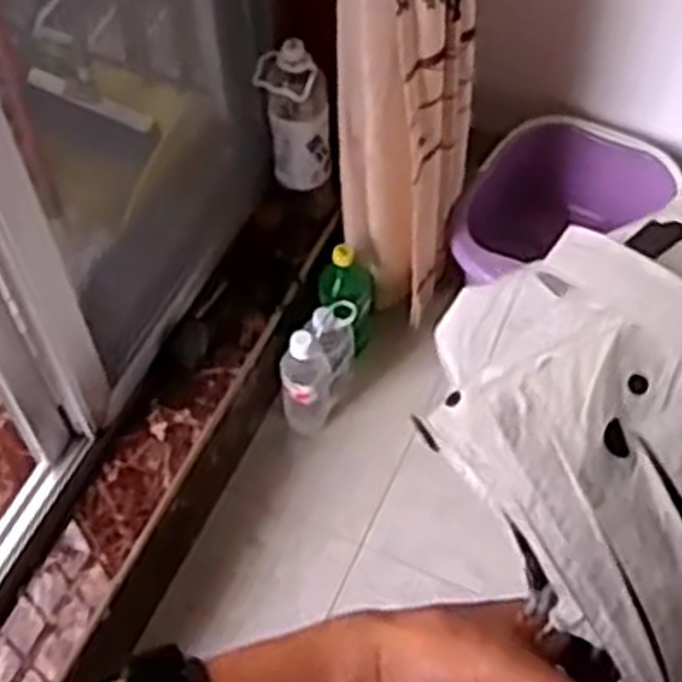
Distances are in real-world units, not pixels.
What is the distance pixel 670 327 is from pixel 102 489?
1163 millimetres

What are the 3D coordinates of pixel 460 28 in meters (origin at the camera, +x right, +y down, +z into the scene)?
(0.152, -0.397, 1.326)

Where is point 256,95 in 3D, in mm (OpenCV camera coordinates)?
(-123, -355, 1511)

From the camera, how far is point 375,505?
1.594 meters

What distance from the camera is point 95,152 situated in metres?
1.698

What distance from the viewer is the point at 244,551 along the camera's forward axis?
1.611 metres

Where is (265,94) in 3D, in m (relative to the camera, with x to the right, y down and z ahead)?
(-0.108, -0.350, 1.479)

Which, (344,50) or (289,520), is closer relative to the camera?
(344,50)

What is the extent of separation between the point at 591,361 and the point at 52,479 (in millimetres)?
1151

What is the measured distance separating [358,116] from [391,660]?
110.0cm

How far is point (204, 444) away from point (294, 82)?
0.512 m

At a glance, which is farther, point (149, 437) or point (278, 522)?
point (278, 522)

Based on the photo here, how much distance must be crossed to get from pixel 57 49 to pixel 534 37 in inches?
34.48

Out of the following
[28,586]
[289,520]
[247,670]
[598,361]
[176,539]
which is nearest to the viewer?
[598,361]

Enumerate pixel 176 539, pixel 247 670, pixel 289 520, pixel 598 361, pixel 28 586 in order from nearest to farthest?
pixel 598 361
pixel 247 670
pixel 28 586
pixel 176 539
pixel 289 520

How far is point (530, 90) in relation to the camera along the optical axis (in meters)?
1.683

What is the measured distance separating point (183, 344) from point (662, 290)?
118.9 cm

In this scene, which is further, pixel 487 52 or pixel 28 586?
pixel 487 52

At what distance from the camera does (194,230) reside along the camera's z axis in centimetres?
149.1

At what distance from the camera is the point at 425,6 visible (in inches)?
49.11

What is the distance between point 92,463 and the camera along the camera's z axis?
140.0 cm

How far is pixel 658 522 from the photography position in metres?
0.329

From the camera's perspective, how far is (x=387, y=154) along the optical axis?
1423mm
